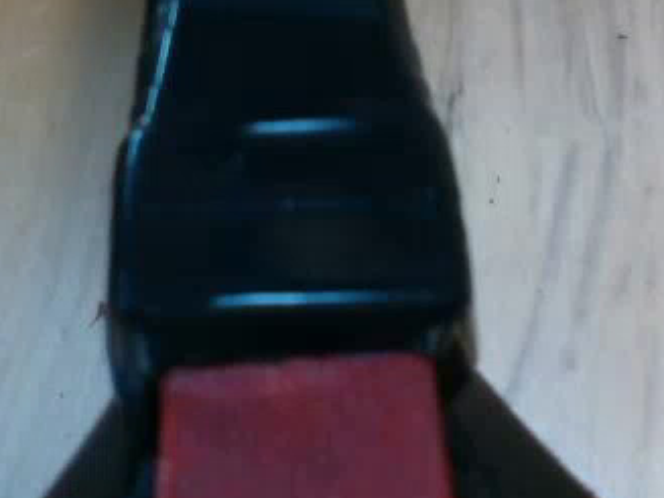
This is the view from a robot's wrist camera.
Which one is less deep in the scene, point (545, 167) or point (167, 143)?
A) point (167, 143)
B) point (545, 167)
A
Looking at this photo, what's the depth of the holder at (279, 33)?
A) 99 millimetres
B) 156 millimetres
A
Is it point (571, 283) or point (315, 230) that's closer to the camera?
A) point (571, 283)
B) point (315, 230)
B
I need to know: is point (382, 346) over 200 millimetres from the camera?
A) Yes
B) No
B
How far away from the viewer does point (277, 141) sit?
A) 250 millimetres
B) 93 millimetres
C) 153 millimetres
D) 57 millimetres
B
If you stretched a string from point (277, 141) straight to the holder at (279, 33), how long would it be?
11 millimetres
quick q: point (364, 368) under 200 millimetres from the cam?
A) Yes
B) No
A
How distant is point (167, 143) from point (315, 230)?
13 millimetres
